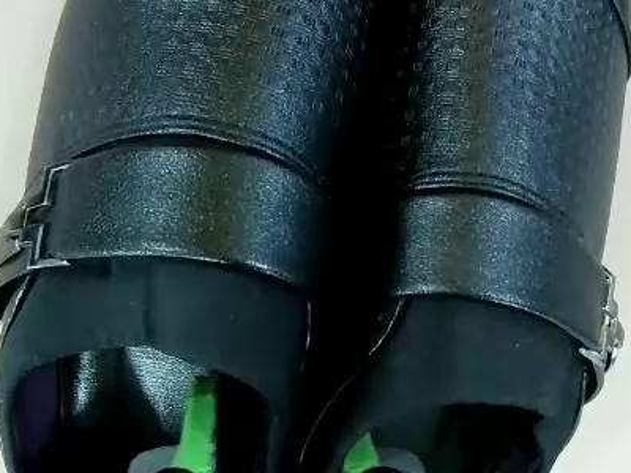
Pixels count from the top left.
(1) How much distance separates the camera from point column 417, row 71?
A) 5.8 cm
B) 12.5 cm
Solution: B) 12.5 cm
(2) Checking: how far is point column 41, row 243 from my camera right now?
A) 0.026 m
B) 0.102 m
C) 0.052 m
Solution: B) 0.102 m
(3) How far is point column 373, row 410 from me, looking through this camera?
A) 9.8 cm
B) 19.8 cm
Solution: A) 9.8 cm
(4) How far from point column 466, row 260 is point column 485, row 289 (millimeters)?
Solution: 6 mm
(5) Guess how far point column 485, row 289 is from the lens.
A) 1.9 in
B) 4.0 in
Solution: B) 4.0 in
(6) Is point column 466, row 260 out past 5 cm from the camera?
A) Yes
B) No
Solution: A) Yes
